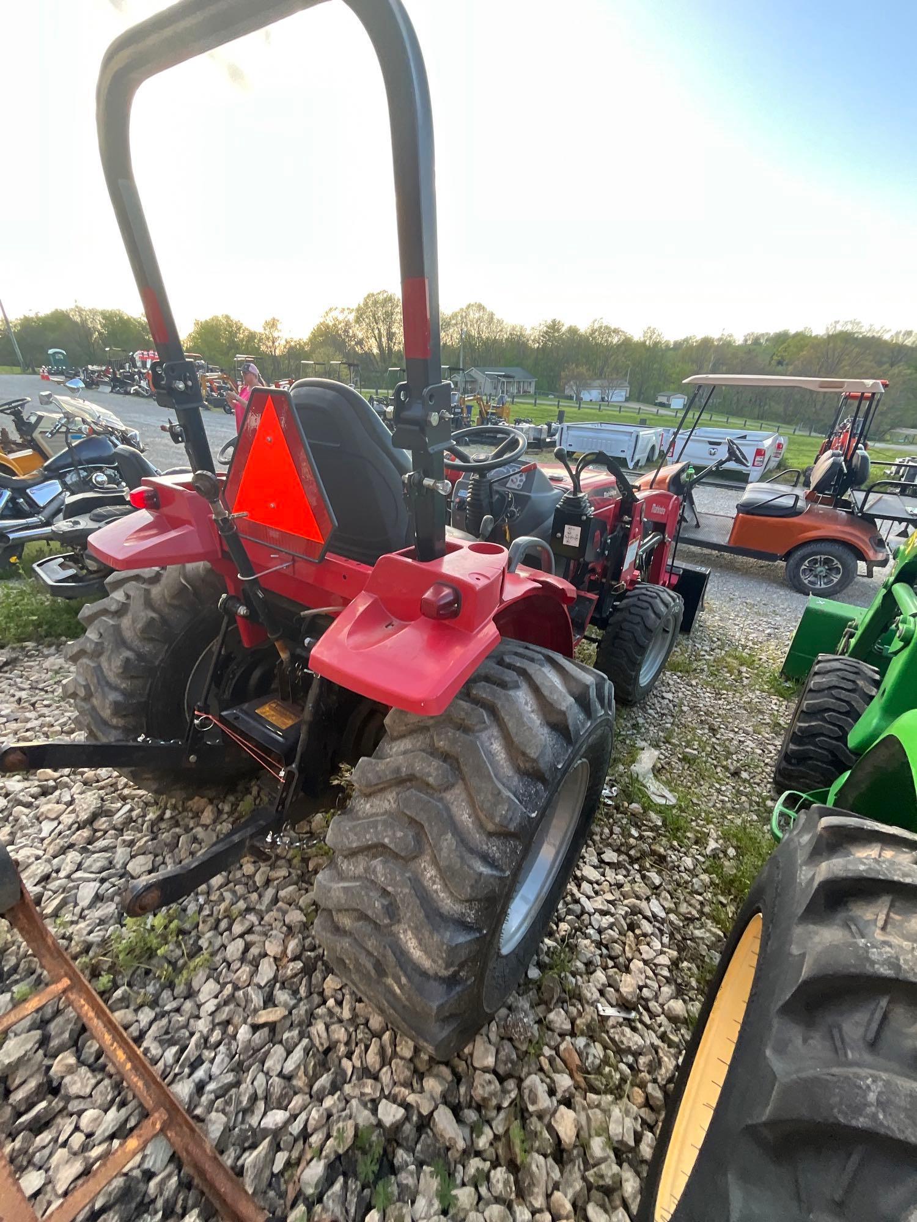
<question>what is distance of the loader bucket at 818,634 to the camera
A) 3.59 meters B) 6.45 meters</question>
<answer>A</answer>
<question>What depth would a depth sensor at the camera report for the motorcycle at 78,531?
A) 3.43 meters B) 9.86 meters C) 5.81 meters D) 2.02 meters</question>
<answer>A</answer>
